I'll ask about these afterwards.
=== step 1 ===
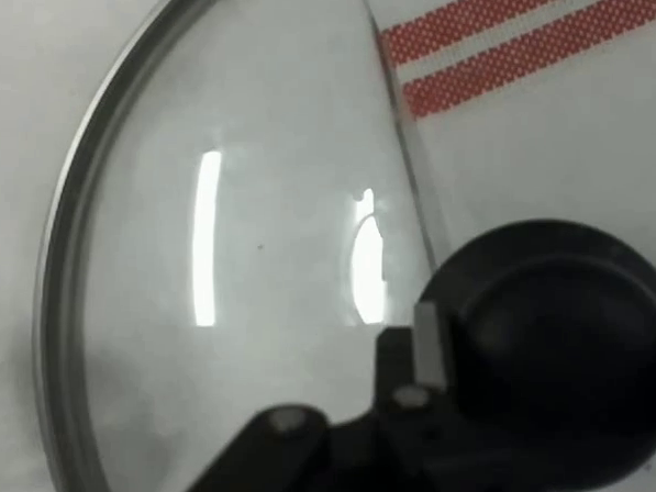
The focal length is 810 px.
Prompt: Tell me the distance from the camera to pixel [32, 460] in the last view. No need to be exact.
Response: Approximately 222 mm

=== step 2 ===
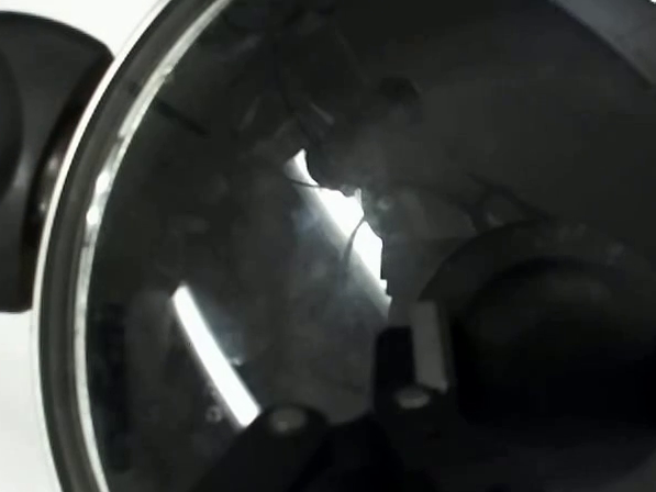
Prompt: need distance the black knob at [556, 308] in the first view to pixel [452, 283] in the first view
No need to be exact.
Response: Approximately 24 mm

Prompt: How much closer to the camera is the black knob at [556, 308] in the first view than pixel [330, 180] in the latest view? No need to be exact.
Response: 61 mm

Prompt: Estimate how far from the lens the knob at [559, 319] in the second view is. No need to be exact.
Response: Approximately 149 mm

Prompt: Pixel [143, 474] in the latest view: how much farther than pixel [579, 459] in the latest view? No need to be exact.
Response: Approximately 62 mm

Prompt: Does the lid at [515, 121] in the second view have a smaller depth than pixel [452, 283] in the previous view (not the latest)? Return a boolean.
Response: False

